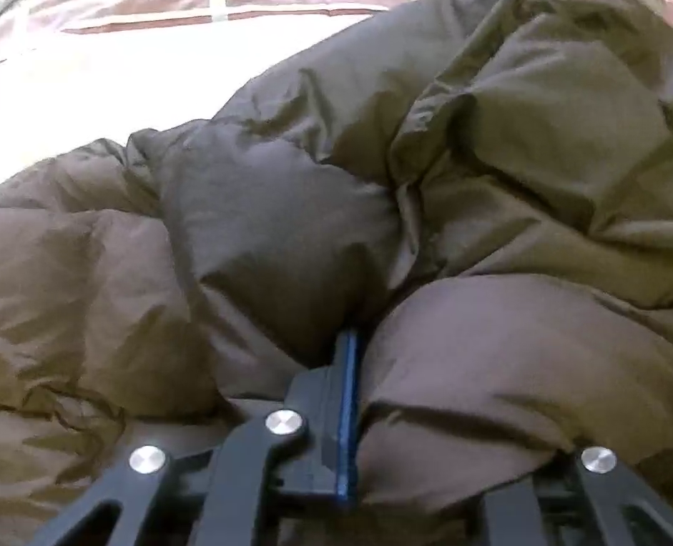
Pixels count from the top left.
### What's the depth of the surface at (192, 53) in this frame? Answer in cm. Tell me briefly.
The depth of the surface at (192, 53) is 30.4cm.

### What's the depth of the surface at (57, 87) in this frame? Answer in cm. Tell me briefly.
The depth of the surface at (57, 87) is 27.7cm.

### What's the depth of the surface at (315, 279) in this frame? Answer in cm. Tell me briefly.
The depth of the surface at (315, 279) is 12.5cm.

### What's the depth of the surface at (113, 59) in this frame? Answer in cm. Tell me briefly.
The depth of the surface at (113, 59) is 29.3cm.

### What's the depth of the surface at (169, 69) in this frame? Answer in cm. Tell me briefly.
The depth of the surface at (169, 69) is 29.6cm.

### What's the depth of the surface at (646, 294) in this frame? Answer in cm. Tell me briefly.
The depth of the surface at (646, 294) is 10.0cm.

